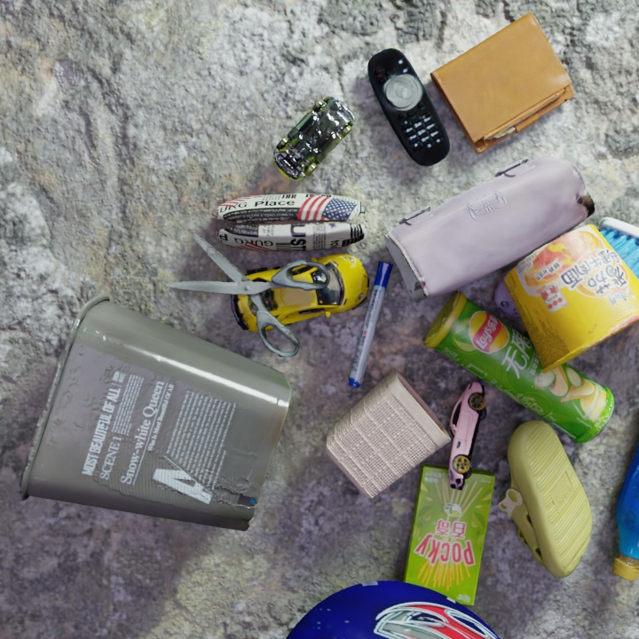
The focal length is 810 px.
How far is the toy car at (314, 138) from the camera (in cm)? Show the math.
Opposite edges: (345, 104), (281, 172)
True size across the line of sight ≈ 10.3 cm
Size in pixels = √((345 − 281)² + (172 − 104)²) = 93 px
Distance = focal length × true size ÷ size in pixels = 810 × 10.3 ÷ 93 = 89.7 cm
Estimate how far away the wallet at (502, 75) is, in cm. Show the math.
Opposite edges: (452, 113), (554, 51)
True size across the line of sight ≈ 13.2 cm
Size in pixels = √((554 − 452)² + (113 − 51)²) = 119 px
Distance = focal length × true size ÷ size in pixels = 810 × 13.2 ÷ 119 = 89.8 cm
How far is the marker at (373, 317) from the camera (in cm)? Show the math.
Opposite edges: (386, 261), (352, 387)
True size across the line of sight ≈ 14.8 cm
Size in pixels = √((386 − 352)² + (387 − 261)²) = 131 px
Distance = focal length × true size ÷ size in pixels = 810 × 14.8 ÷ 131 = 91.5 cm
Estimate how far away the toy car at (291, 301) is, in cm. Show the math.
Opposite edges: (231, 305), (369, 278)
True size across the line of sight ≈ 15.6 cm
Size in pixels = √((369 − 231)² + (305 − 278)²) = 141 px
Distance = focal length × true size ÷ size in pixels = 810 × 15.6 ÷ 141 = 89.6 cm
